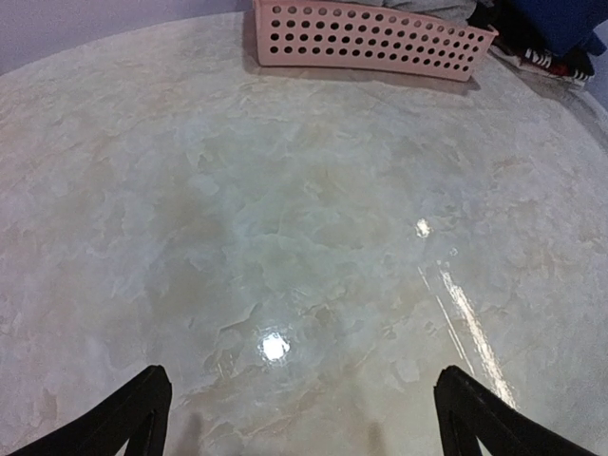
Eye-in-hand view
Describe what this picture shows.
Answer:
A pink plastic basket with rows of round holes sits at the far side of a shiny, pale marbled surface, with some dark and blue fabric-like items beside it and two dark gripper tips at the bottom edge.
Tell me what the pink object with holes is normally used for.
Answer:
It is normally used for holding and storing things, such as clothes or household items.
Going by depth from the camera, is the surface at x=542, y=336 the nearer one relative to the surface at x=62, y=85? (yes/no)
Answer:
Yes.
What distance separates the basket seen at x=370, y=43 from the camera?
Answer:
308 millimetres.
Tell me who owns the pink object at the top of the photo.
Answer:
I can't tell who owns it from the photo.
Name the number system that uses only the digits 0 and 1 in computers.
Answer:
Binary
